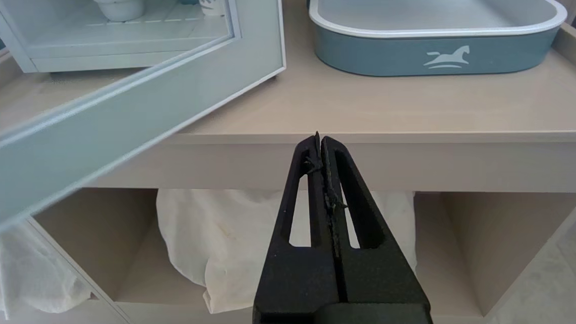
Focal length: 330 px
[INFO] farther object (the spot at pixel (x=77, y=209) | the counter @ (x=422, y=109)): spot at pixel (x=77, y=209)
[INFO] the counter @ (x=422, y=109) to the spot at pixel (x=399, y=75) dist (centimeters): 7.9
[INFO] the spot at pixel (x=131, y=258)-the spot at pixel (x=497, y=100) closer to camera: spot at pixel (x=497, y=100)
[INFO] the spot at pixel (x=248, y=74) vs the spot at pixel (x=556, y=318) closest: spot at pixel (x=248, y=74)
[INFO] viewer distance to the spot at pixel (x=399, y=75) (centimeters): 43.7
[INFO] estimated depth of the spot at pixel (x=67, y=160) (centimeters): 27.9
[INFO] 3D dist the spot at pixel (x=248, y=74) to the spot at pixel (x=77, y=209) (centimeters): 47.3
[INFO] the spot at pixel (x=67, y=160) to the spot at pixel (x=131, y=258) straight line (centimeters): 61.0
